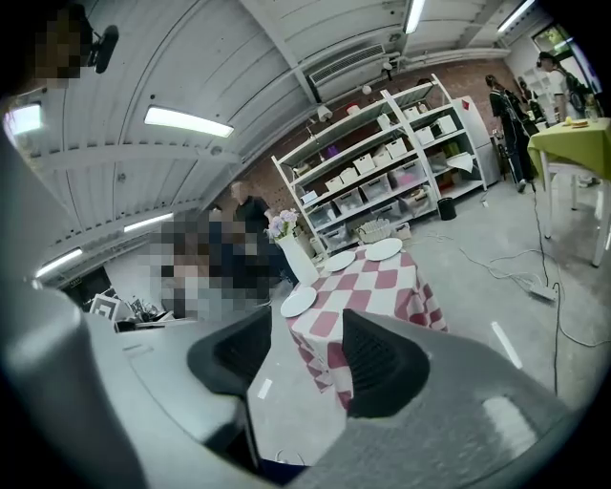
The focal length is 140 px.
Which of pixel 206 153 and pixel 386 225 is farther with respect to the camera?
pixel 206 153

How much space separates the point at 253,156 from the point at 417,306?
3.49 metres

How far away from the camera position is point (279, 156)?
9.020 feet

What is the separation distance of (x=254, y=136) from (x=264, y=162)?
628 mm

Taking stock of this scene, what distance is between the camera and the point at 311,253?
2852 mm

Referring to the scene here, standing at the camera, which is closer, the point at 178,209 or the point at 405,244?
the point at 405,244

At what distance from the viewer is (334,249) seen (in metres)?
2.33

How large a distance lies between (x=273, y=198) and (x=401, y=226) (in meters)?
2.54

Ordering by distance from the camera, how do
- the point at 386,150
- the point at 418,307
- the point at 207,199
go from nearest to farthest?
the point at 418,307, the point at 386,150, the point at 207,199

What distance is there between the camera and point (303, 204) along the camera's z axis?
248.9 centimetres

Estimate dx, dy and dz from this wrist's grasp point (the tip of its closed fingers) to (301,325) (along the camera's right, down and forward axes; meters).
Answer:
(-0.007, 0.204, 0.293)

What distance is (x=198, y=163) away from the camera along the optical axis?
84.94 inches

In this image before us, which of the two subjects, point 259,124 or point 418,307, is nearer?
point 418,307

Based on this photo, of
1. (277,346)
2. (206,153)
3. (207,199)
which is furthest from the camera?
(207,199)

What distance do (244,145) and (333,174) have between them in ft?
6.84

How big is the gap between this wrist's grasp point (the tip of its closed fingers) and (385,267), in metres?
0.43

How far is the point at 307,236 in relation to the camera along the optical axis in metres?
3.06

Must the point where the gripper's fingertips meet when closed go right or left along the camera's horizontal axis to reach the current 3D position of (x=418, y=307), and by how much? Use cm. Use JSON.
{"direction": "right", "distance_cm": 31.8}

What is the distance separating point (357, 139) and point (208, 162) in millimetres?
3040

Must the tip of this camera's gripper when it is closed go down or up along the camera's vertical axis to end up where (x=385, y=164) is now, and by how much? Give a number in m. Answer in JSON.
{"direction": "up", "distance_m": 1.115}

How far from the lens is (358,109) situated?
162.5 centimetres

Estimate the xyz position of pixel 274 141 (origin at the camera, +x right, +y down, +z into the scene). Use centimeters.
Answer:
(-64.9, -204.8, 263.0)

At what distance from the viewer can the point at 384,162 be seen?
174.1cm

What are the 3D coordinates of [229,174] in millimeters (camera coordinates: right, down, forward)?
(-1879, -1632, 3148)

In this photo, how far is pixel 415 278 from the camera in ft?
1.11

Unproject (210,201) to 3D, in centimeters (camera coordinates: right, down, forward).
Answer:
(-272.5, -112.6, 362.8)

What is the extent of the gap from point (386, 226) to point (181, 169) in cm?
358.5
